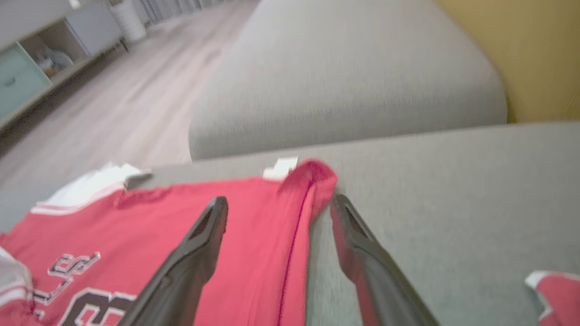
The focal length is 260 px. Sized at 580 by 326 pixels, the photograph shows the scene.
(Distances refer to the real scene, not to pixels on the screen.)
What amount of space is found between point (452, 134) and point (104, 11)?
120.67 inches

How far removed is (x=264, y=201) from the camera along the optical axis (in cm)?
24.4

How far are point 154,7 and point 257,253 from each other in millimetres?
4064

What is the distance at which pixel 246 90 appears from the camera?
19.63 inches

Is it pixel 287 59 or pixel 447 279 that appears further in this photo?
pixel 287 59

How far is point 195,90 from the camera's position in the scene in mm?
1471

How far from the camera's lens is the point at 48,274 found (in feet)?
0.765

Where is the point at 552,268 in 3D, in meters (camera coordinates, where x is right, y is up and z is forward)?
(0.167, -0.067, 0.162)

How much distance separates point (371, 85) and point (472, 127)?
0.163m

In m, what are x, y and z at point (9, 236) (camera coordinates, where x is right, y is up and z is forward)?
(-0.353, -0.092, 0.290)

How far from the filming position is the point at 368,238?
0.084 meters

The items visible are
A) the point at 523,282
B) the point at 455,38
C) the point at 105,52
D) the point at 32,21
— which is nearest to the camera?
the point at 523,282

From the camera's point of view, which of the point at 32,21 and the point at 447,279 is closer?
the point at 447,279

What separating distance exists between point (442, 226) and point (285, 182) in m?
0.128

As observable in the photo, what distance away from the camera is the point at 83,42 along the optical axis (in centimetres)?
210.9

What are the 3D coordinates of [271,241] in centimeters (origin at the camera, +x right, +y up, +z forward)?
(-1.5, -6.4, 20.6)

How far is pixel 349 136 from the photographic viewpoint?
0.429 metres

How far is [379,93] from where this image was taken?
1.361 feet

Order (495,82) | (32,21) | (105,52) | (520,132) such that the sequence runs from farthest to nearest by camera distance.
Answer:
(105,52)
(32,21)
(495,82)
(520,132)

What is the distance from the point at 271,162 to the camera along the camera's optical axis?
323mm

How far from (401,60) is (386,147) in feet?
0.748

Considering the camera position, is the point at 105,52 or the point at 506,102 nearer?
the point at 506,102

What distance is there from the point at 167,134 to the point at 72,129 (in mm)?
825
